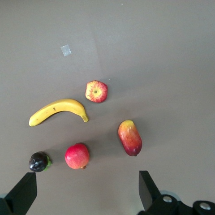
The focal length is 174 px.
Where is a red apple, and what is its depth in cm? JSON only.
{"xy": [96, 91], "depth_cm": 50.0}
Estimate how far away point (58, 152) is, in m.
0.598
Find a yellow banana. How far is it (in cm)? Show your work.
Position in the image: (56, 110)
Edge pixels: (34, 113), (84, 109)
Span in the image = sqrt((84 - 34)^2 + (113 - 109)^2) = 50 px
True span ≈ 16.0 cm
Distance = focal length * true span / span in the image = 174 * 16.0 / 50 = 55.7 cm
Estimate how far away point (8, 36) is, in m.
0.521
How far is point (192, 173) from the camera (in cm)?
62.4
